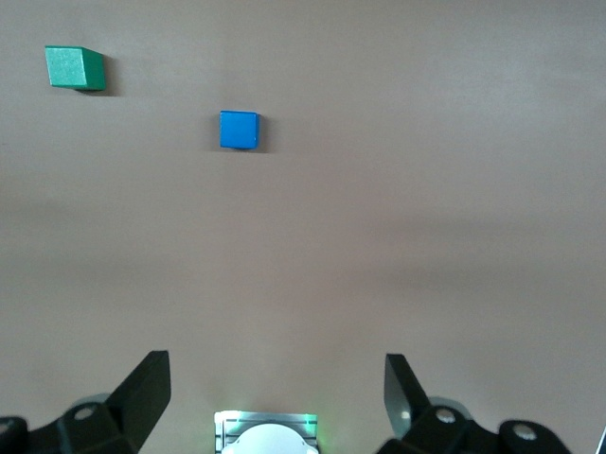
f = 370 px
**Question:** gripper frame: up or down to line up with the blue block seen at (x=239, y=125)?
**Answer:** Up.

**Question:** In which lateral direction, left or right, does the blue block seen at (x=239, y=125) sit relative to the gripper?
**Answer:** Left.

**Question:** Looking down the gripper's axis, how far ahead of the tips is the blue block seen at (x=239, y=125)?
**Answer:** Approximately 35.7 centimeters.

